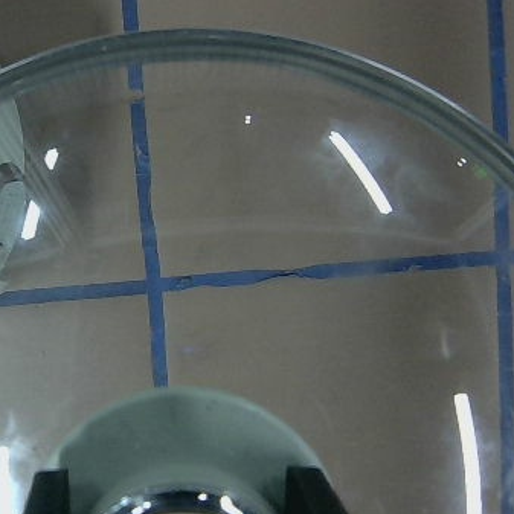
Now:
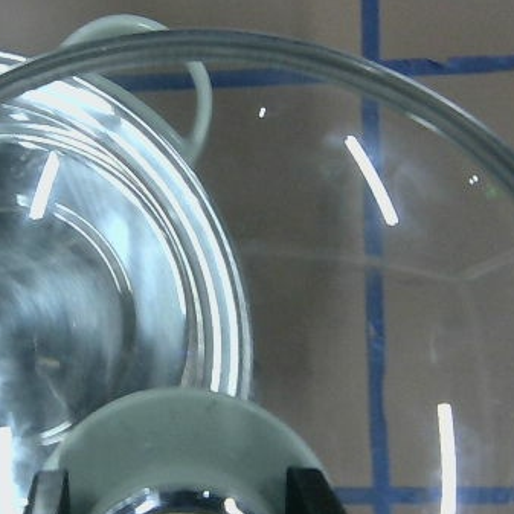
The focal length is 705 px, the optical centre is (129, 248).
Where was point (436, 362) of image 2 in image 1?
[192, 174]
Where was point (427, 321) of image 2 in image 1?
[183, 140]
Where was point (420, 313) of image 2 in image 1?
[176, 134]
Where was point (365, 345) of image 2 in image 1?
[134, 164]
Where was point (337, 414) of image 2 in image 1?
[115, 223]
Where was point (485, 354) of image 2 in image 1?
[231, 165]
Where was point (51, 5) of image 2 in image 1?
out of view
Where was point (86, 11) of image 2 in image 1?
out of view
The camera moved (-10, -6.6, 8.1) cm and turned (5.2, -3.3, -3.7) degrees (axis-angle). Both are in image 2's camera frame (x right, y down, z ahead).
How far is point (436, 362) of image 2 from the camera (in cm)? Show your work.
Match in image 1: (192, 174)
Lens distortion: small
With the camera's turn undone = (192, 174) rotated by (-5.2, 3.3, 3.7) degrees = (235, 243)
Parallax in x = 235 - 436 = -201 px
Pixels from centre = 235 - 129 = 106 px
Depth = (focal length × move right - pixels from centre × move ahead) / parallax = (705 × (-10) - 106 × 8.1) / (-201) = (-7050 - 858.6) / (-201) = -7908.6 / (-201) = 39.3 cm
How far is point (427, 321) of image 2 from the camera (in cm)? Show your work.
Match in image 1: (183, 140)
Lens distortion: small
With the camera's turn undone = (183, 140) rotated by (-5.2, 3.3, 3.7) degrees = (228, 209)
Parallax in x = 228 - 427 = -199 px
Pixels from centre = 228 - 129 = 99 px
Depth = (focal length × move right - pixels from centre × move ahead) / parallax = (705 × (-10) - 99 × 8.1) / (-199) = (-7050 - 801.9) / (-199) = -7851.9 / (-199) = 39.5 cm
